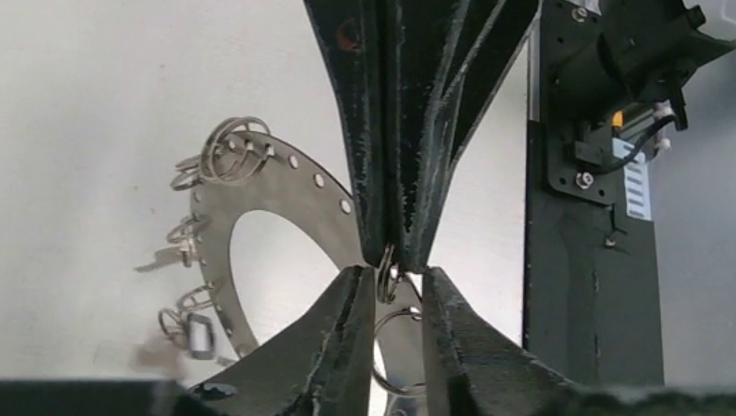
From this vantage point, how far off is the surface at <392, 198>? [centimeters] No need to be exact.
13 cm
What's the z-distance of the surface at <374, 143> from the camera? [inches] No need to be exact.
5 in
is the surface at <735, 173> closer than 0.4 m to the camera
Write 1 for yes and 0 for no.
0
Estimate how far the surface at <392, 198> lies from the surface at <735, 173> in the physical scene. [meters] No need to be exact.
0.56 m
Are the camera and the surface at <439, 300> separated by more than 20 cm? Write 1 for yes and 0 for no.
0
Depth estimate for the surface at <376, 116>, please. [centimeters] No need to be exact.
12 cm
